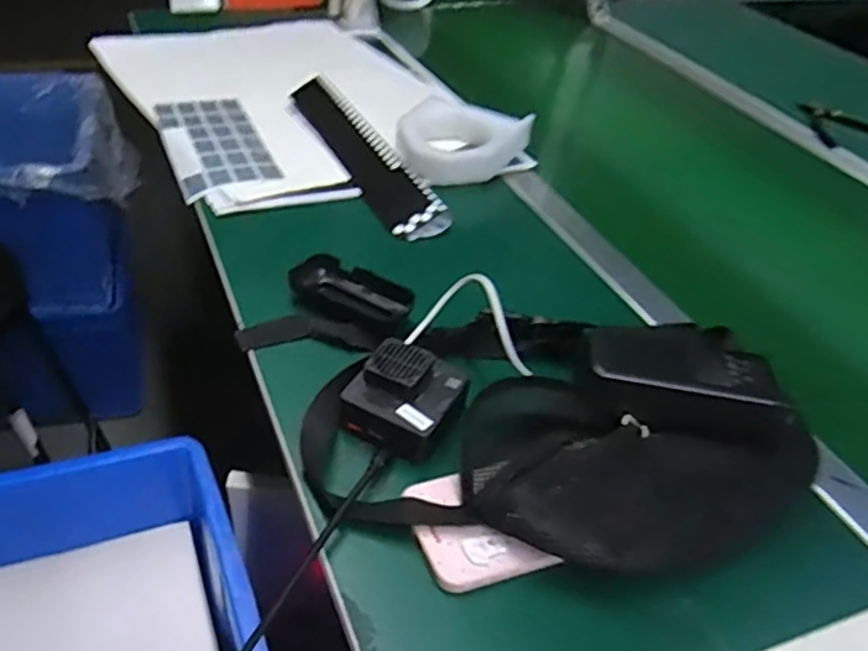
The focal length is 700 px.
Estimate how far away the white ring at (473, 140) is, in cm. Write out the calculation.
Opposite edges: (396, 140), (529, 140)
Physical size: about 15.6 cm
Size in pixels = 529 - 396 = 133 px
Depth = focal length * physical size / size in pixels = 700 * 15.6 / 133 = 82.1 cm
